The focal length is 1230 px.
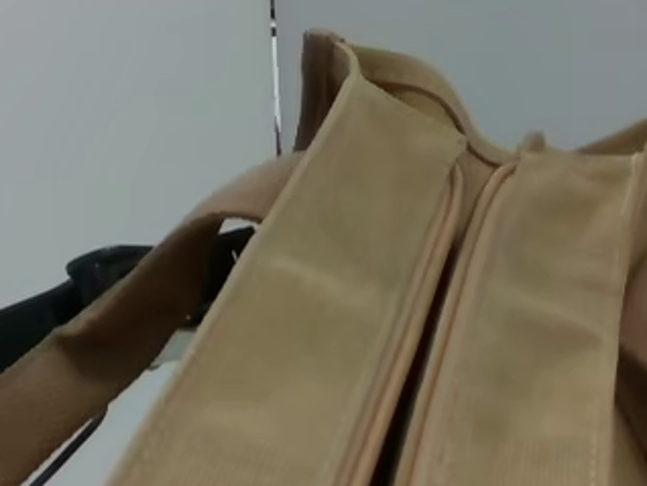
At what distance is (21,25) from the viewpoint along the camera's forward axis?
90.0 cm

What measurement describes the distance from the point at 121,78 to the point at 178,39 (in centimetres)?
5.9

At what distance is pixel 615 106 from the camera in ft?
2.464

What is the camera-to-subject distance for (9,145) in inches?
35.29

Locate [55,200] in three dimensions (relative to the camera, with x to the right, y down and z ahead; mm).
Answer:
(-199, -32, 916)

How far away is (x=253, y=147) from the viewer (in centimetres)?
100.6

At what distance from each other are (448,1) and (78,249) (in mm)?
327

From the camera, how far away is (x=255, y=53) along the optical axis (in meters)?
1.006

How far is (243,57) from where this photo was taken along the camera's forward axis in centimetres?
99.9

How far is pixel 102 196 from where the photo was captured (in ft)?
3.068

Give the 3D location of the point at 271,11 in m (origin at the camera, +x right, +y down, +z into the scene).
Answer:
(-0.042, -0.190, 1.014)

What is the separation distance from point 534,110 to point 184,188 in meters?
0.297

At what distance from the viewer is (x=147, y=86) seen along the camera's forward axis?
0.955m

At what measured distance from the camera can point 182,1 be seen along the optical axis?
3.181 ft

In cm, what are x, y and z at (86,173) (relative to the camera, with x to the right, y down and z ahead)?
(-17.9, -5.2, 92.9)
